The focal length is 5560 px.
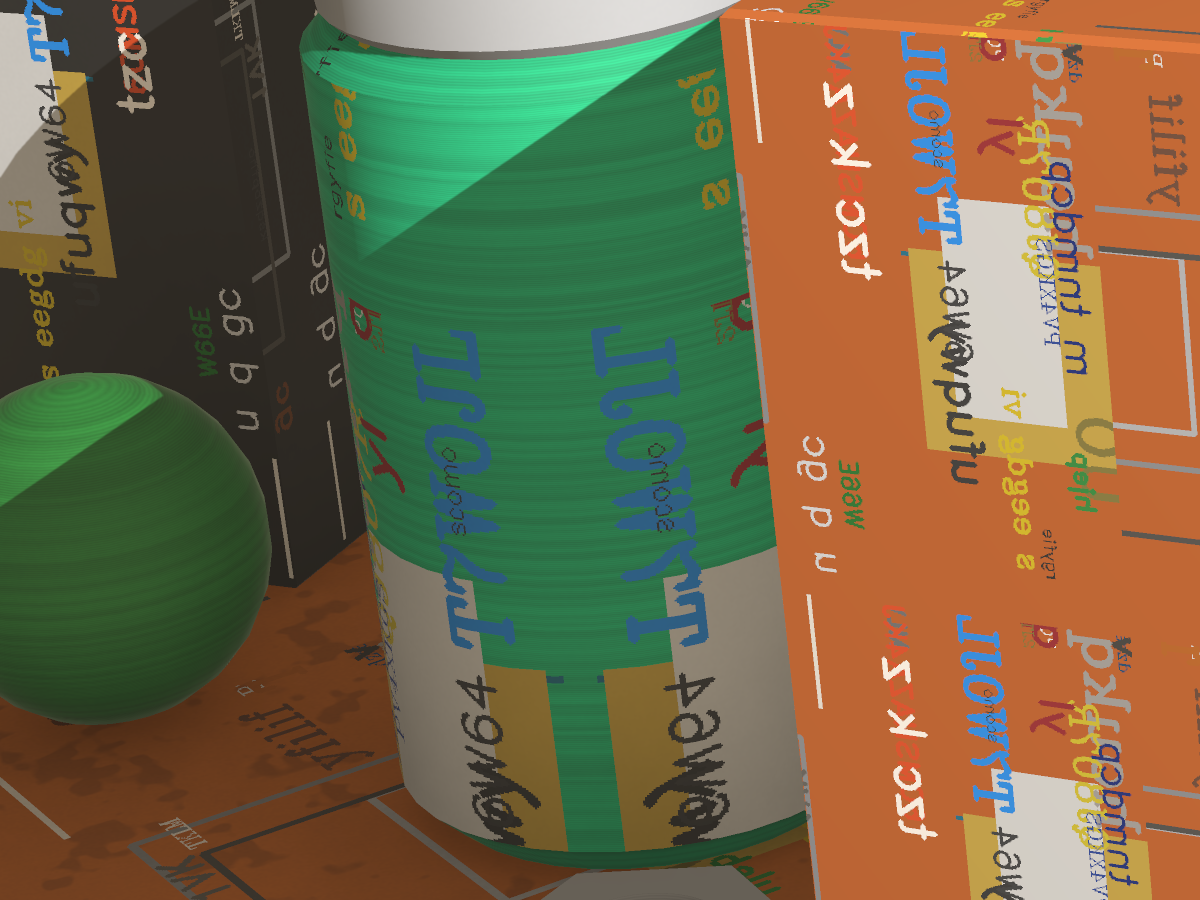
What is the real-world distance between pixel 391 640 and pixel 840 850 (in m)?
0.23

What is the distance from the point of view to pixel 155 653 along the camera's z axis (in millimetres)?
875

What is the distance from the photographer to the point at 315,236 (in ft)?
3.07

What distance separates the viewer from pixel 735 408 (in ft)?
2.63

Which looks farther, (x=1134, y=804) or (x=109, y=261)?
(x=109, y=261)

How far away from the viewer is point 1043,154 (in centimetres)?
56.7

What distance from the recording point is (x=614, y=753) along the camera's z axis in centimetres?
81.9

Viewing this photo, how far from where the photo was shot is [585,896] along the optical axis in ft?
2.56

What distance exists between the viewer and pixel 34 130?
929mm

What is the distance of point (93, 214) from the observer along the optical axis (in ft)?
3.05

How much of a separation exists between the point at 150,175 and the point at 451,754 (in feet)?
0.45

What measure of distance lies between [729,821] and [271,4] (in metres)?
0.17

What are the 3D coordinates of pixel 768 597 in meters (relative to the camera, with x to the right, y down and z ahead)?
(0.025, 0.022, 0.816)

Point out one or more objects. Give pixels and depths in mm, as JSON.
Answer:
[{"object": "ball", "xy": [122, 548], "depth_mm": 868}]

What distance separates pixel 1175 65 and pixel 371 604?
39.5cm

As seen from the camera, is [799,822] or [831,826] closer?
[831,826]

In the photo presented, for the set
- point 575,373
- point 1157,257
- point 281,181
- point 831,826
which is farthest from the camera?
point 281,181

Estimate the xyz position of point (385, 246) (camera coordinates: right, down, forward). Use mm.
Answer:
(-31, -29, 800)
